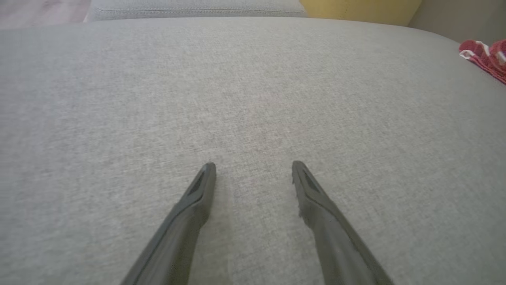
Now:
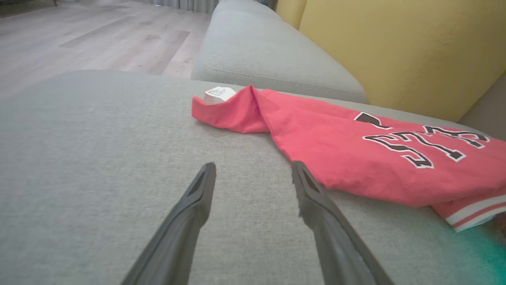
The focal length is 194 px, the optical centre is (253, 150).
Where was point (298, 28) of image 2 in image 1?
out of view
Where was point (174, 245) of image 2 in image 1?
on the gripper
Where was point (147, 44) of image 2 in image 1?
[46, 13]
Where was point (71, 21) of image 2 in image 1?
out of view
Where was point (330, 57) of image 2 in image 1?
out of view
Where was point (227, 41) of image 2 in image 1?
out of view
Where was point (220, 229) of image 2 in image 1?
[47, 219]
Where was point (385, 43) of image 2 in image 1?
out of view
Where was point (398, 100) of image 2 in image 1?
[342, 12]
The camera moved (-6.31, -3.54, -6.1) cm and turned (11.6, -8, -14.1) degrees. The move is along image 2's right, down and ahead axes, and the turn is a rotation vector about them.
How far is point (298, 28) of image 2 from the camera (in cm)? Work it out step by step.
Match in image 1: out of view, so can't triangulate
Depth ~ 140.8 cm
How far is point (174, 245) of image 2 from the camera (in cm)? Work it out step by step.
Match in image 1: it moves with the camera, so can't triangulate
Depth ~ 6.2 cm
